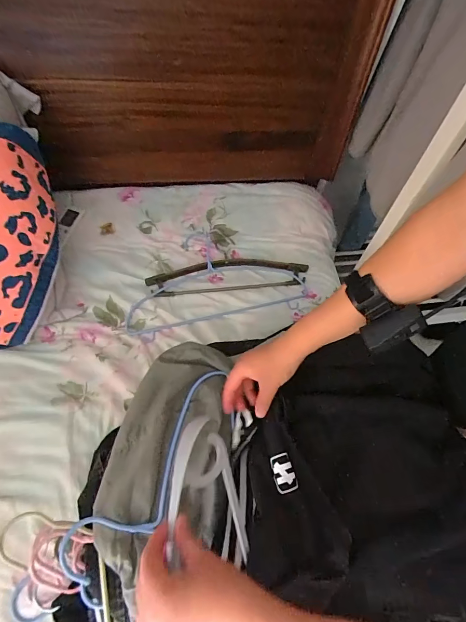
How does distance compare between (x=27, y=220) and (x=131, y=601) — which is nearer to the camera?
(x=131, y=601)

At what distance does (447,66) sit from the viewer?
0.651 metres

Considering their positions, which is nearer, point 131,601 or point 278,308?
point 131,601

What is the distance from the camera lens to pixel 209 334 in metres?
0.783

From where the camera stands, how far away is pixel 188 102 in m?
0.742

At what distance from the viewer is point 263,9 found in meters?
0.637

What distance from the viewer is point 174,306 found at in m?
0.802

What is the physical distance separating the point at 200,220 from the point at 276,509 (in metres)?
0.684

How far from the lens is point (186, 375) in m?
0.539

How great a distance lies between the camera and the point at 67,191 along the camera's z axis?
870 mm

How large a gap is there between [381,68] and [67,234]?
32.57 inches

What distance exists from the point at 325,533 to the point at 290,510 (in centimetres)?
5.3

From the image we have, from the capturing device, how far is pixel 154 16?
1.934 ft

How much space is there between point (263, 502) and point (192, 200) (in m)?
0.744

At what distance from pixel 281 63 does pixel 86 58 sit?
0.409 m

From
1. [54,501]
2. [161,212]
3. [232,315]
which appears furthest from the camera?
[161,212]

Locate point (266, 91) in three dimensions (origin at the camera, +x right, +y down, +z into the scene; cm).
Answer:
(7.6, -50.0, 77.0)

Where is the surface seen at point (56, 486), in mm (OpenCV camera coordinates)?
(-310, 308, 594)

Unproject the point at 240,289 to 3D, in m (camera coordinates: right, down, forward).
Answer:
(0.019, -0.053, 0.834)

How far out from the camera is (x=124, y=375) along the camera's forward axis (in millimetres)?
709

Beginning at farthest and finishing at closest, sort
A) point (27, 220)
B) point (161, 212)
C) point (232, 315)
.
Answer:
point (161, 212) > point (232, 315) > point (27, 220)

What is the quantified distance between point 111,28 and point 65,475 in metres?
0.812

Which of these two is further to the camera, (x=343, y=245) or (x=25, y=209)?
(x=343, y=245)
